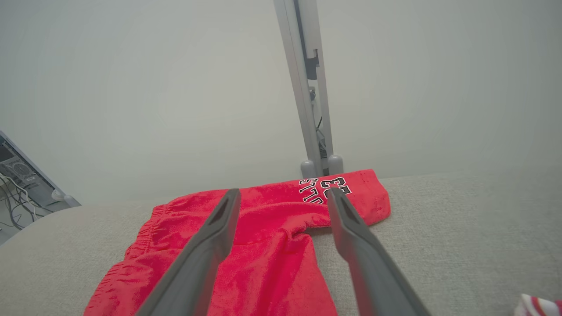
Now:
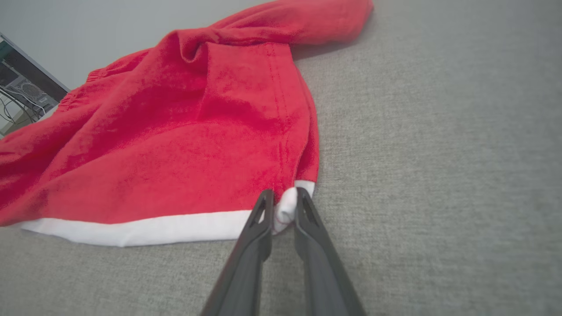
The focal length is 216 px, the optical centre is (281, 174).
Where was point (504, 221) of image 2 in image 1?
out of view
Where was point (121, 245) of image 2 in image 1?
out of view
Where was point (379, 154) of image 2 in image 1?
out of view
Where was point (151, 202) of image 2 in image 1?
out of view
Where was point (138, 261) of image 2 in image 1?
out of view
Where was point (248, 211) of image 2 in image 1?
out of view
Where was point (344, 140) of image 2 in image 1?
out of view
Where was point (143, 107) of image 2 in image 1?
out of view
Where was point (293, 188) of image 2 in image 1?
out of view
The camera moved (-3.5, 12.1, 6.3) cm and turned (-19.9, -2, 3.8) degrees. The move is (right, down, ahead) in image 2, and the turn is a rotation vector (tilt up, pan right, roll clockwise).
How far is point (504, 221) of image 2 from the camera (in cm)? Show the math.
In image 1: out of view, so can't triangulate
Depth ≈ 6.9 cm
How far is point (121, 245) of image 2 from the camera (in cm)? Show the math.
In image 1: out of view, so can't triangulate
Depth ≈ 12.9 cm
